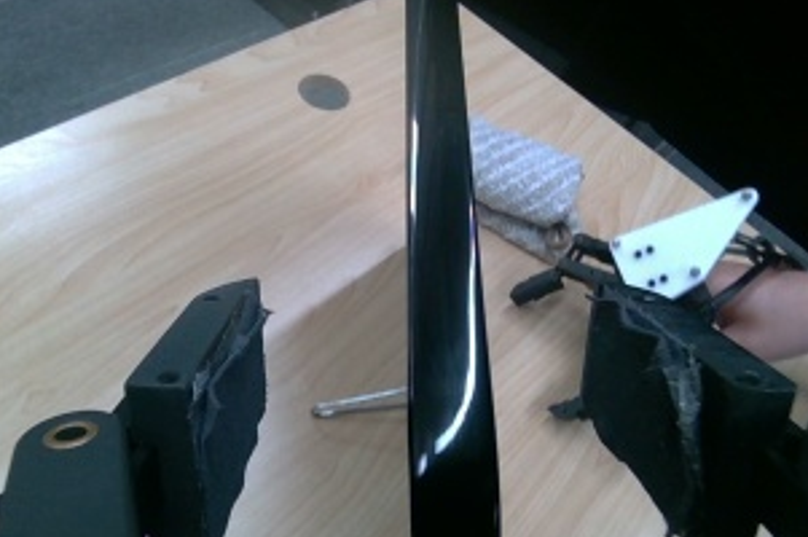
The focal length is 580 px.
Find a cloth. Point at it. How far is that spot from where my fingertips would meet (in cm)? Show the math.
Where the fingertips would meet: pixel (419, 324), depth ≈ 11.2 cm
Cloth: pixel (527, 175), depth ≈ 47.2 cm
Forward = object depth - fingertip depth = 47.2 - 11.2 = 36.0 cm
Right of the fingertips ≈ 12.0 cm
Down from the fingertips ≈ -11.4 cm
Distance = sqrt(forward^2 + right^2 + down^2) = sqrt(36.0^2 + 12.0^2 + (-11.4)^2) = 39.6 cm
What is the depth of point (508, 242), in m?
0.502
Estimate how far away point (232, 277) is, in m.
0.422
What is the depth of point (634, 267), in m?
0.352
